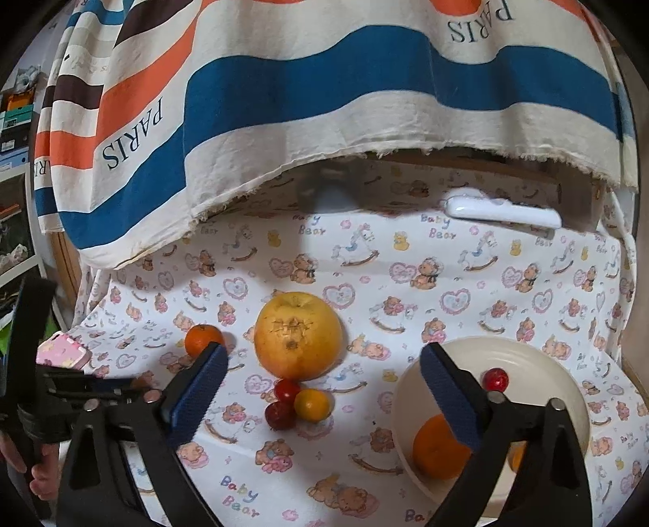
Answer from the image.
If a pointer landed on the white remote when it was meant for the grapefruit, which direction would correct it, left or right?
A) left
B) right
A
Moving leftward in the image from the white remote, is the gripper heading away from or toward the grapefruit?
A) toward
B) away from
A
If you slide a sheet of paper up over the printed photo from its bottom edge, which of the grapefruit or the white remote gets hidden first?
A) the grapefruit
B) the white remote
A
